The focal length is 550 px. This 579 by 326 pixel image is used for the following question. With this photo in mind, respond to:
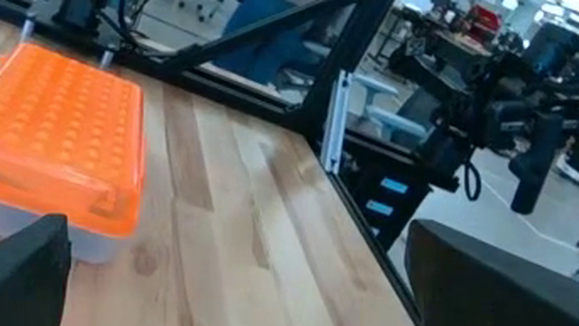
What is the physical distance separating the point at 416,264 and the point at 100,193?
265 millimetres

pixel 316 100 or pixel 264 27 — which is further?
pixel 316 100

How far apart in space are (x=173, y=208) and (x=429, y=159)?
0.55 metres

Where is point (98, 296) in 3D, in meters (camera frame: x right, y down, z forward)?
(-0.122, 0.085, 0.335)

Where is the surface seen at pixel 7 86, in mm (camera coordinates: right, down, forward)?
(-205, -55, 370)

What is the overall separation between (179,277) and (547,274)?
337mm

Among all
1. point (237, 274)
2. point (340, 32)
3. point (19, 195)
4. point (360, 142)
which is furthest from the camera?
point (360, 142)

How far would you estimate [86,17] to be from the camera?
69.4 cm

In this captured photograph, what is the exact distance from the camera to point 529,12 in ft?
12.10

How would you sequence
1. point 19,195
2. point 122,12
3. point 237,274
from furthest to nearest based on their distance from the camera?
point 122,12 → point 237,274 → point 19,195

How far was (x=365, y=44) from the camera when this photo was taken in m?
0.80

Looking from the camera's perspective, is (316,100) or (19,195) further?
(316,100)

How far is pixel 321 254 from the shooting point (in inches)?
21.29

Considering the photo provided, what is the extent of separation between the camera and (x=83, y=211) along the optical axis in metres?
0.33

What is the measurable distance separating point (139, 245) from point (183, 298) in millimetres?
56

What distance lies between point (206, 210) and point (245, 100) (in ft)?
1.10

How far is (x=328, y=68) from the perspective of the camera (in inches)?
31.71

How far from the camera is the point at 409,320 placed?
515 millimetres

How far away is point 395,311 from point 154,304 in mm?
245

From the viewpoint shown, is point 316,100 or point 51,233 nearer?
point 51,233

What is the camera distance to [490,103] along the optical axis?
84.9 centimetres

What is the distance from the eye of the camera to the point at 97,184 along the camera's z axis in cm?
33.0

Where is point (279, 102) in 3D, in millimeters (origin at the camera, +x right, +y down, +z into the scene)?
(-19, -95, 862)
